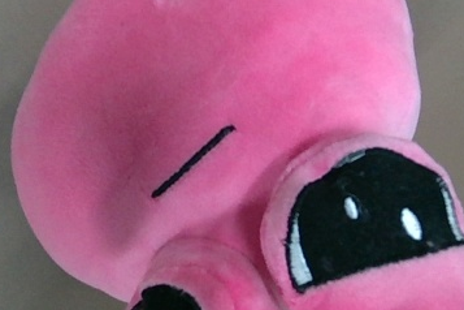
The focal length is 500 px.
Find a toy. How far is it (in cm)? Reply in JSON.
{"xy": [220, 171], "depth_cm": 15.4}
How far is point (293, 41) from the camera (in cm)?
16.0
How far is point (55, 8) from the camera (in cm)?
25.6
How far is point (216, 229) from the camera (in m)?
0.155
